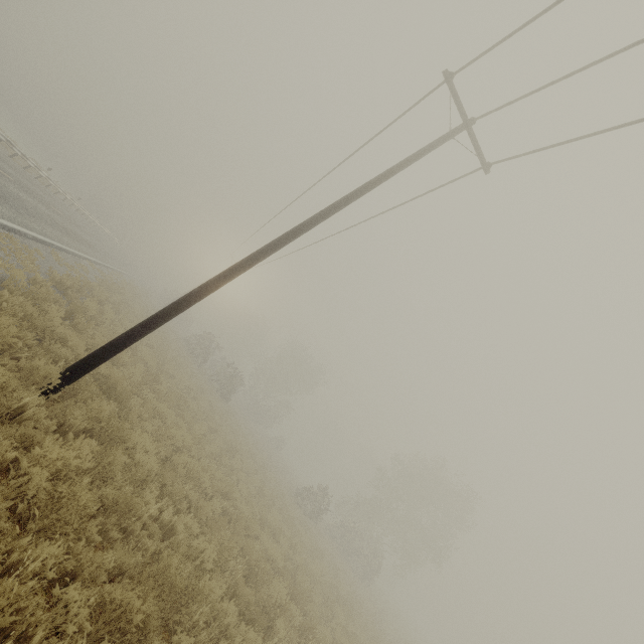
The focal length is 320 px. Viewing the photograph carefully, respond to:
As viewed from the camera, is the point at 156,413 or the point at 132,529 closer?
the point at 132,529

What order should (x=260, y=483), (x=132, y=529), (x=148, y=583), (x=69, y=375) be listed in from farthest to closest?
(x=260, y=483) → (x=69, y=375) → (x=132, y=529) → (x=148, y=583)

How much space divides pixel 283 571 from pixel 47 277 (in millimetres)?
12117

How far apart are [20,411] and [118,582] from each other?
116 inches

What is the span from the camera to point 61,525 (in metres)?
3.86

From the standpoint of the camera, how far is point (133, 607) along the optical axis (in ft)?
12.1

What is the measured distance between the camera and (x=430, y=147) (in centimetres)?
865

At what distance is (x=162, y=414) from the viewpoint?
10.7 metres

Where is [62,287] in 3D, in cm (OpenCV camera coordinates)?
(-873, -117, 1084)

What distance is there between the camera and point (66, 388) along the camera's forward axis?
7.05 meters

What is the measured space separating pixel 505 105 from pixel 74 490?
1181 cm

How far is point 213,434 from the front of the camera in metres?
16.5

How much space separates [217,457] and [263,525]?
3406 millimetres

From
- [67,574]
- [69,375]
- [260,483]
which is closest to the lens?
[67,574]

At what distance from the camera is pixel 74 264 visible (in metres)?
15.9

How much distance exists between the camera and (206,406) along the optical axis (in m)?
19.7

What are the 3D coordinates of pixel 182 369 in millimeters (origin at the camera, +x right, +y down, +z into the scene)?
(-9529, 3268, 22016)

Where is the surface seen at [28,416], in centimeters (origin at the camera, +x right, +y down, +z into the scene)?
(-447, 143, 491)

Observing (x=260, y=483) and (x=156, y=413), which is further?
(x=260, y=483)

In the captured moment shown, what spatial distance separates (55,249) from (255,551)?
48.6ft

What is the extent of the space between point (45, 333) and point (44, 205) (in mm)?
15496

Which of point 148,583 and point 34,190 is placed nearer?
point 148,583
